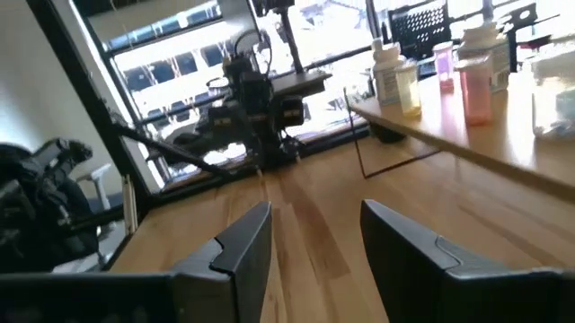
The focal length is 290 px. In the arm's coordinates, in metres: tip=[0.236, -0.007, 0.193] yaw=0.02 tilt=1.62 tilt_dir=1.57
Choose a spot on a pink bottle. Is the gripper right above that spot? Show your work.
Pink bottle: pixel (473, 67)
Spot straight below the gripper: below the picture
Offset right in the picture: about 0.165 m
Offset up in the picture: about 0.180 m
Picture right, in the arm's axes = (cos(yaw), sin(yaw)) = (cos(0.02), sin(0.02)) = (1.000, 0.020)
Picture up, in the arm's axes = (-sin(yaw), cos(yaw)) = (-0.020, 1.000)
Move = offset right * picture right + offset up * picture up = 0.165 * (1.000, 0.020) + 0.180 * (-0.020, 1.000) = (0.161, 0.183) m
New position = tip + move = (0.236, -0.007) + (0.161, 0.183) = (0.397, 0.176) m
Length of the move = sqrt(0.161^2 + 0.183^2) = 0.244 m
Lined up (within 0.02 m)? 0.244 >= 0.02, so no
